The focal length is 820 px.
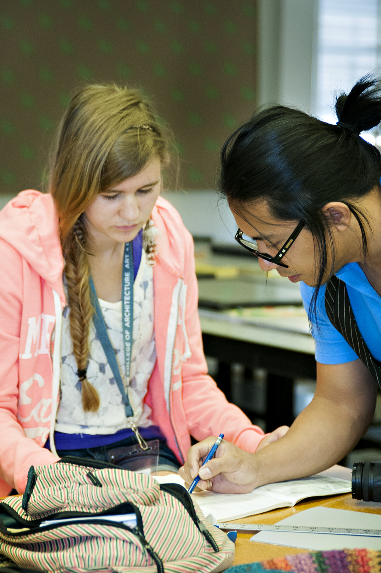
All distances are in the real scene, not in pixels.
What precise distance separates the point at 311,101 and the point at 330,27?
0.63 m

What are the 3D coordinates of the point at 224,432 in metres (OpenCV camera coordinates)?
(0.07, 0.30, 1.65)

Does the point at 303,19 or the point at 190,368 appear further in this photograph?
the point at 303,19

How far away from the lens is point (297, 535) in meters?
1.07

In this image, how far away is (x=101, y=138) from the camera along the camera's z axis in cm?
154

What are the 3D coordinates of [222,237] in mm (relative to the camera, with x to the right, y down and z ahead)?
(256, -394, 6710)

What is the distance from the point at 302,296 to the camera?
4.90 feet

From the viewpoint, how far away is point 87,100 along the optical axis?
1.60 metres

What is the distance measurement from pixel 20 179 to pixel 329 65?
2.70 meters

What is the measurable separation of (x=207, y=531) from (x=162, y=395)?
765 millimetres

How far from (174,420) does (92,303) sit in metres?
0.30

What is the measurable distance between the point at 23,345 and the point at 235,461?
1.58 ft

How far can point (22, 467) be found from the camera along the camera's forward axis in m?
1.32

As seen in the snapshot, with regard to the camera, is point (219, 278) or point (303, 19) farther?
point (303, 19)

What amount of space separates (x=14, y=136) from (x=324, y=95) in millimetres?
2549

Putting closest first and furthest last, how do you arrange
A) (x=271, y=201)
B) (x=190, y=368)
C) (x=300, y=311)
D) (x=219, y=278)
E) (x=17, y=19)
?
(x=271, y=201), (x=190, y=368), (x=300, y=311), (x=219, y=278), (x=17, y=19)

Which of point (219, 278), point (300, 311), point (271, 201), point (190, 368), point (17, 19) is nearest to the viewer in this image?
point (271, 201)

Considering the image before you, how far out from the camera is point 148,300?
67.8 inches

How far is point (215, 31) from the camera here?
6465 mm

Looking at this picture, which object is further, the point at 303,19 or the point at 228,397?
the point at 303,19

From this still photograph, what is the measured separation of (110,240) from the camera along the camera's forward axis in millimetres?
1690

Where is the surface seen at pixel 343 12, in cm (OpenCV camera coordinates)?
(124, -221, 678)

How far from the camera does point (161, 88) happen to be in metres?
6.28
